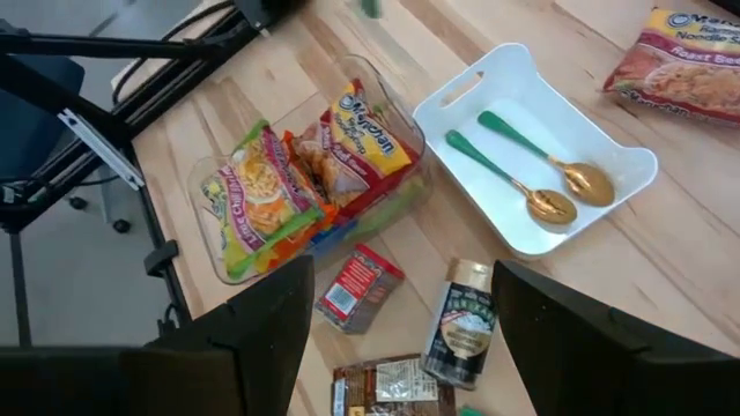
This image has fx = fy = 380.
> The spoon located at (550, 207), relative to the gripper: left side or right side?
Right
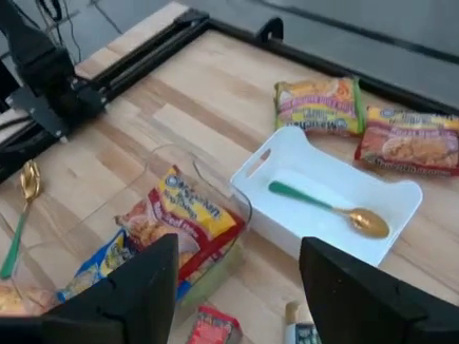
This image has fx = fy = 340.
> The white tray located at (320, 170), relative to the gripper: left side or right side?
Right
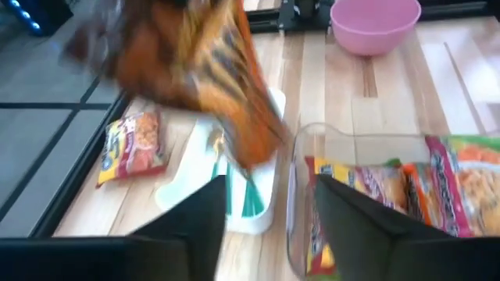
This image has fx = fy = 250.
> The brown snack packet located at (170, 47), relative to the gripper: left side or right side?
Left
